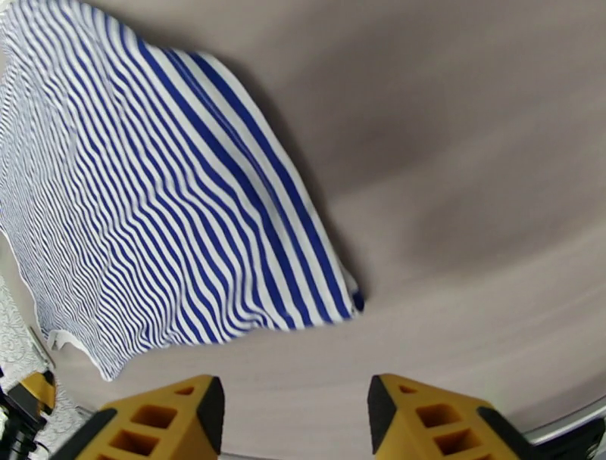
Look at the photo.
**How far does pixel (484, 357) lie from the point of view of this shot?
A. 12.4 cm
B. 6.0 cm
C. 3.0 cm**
A.

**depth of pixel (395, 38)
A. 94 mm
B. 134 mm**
A.

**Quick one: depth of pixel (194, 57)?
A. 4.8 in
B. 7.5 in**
A.

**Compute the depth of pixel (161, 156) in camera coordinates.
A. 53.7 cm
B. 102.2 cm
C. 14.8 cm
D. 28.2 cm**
C.

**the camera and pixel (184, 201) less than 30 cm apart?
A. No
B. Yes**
B.

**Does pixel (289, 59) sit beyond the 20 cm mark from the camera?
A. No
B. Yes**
A.

